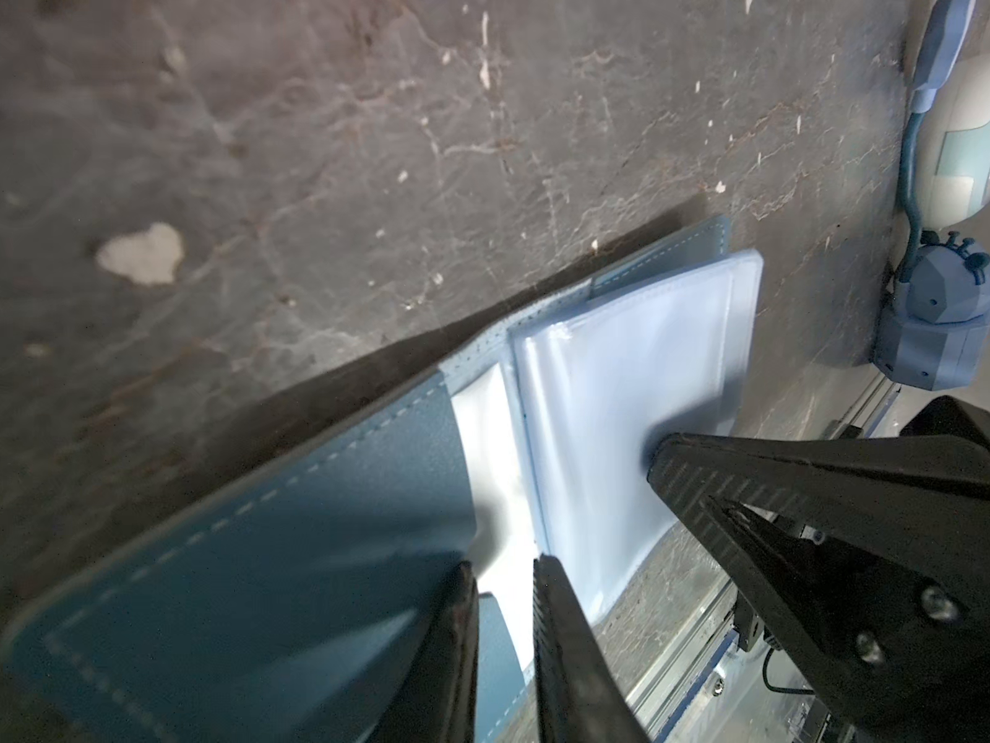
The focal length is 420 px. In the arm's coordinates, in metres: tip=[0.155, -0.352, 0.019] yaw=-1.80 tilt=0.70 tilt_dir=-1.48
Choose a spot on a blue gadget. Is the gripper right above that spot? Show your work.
Blue gadget: pixel (935, 322)
Where the gripper would land: (484, 572)
Offset right in the image ≈ 0.375 m
Offset up in the image ≈ 0.015 m
Image right, in the arm's axes = (cos(yaw), sin(yaw)) = (cos(-1.80), sin(-1.80)) = (-0.227, -0.974)
Image up, in the arm's axes = (-sin(yaw), cos(yaw)) = (0.974, -0.227)
Move = offset right × image right + offset up × image up = 0.375 × (-0.227, -0.974) + 0.015 × (0.974, -0.227) = (-0.071, -0.369) m
Target = tip + move = (0.155, -0.352) + (-0.071, -0.369) = (0.084, -0.721) m
Distance to move = √((-0.071)² + (-0.369)²) = 0.376 m
Lined up (within 0.02 m)? 0.376 ≥ 0.02, so no
